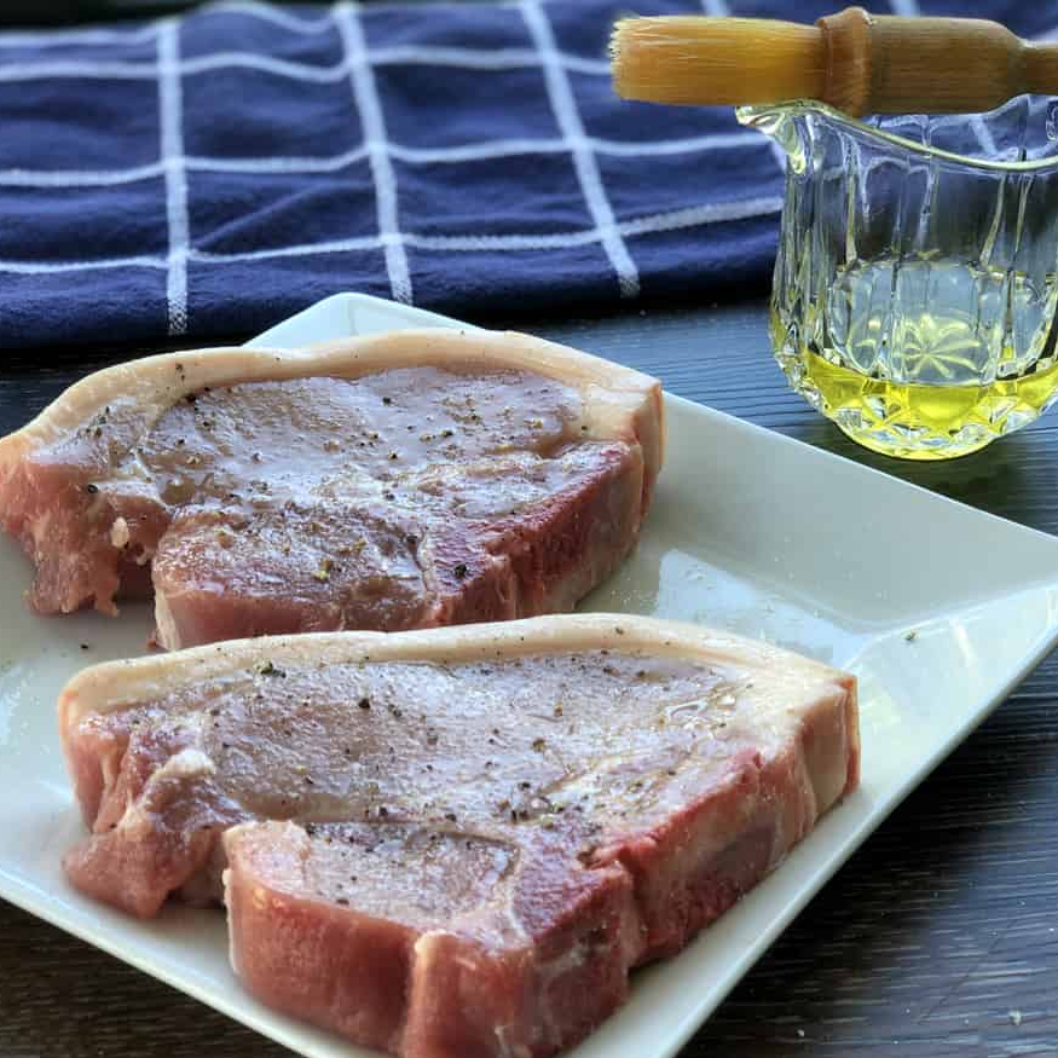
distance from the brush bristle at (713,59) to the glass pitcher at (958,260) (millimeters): 90
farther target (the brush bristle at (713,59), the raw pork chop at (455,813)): brush bristle
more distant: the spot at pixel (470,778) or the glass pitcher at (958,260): glass pitcher at (958,260)
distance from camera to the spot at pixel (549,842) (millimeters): 494
